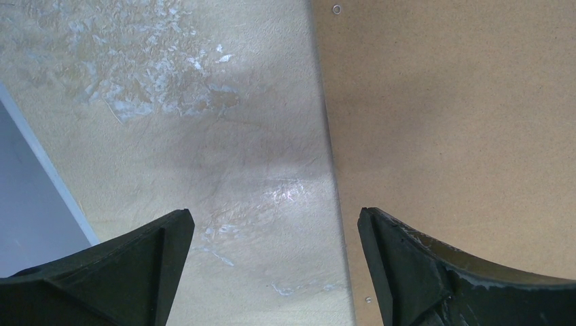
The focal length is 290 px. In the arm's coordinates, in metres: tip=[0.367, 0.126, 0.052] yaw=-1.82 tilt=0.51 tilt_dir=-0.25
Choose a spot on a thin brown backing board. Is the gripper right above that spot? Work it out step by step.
Thin brown backing board: pixel (449, 73)
Going straight down, the gripper lands at: (279, 186)
Offset right in the picture ≈ 0.095 m
Offset up in the picture ≈ 0.070 m
Picture right, in the arm's axes = (cos(yaw), sin(yaw)) = (cos(-1.82), sin(-1.82)) = (-0.247, -0.969)
Picture up, in the arm's axes = (-sin(yaw), cos(yaw)) = (0.969, -0.247)
Move = offset right × picture right + offset up × picture up = 0.095 × (-0.247, -0.969) + 0.070 × (0.969, -0.247) = (0.044, -0.109) m
Goal = tip + move = (0.367, 0.126) + (0.044, -0.109) = (0.411, 0.017) m
Distance to move = √(0.044² + (-0.109)²) = 0.118 m
Lined up (within 0.02 m)? 0.118 ≥ 0.02, so no
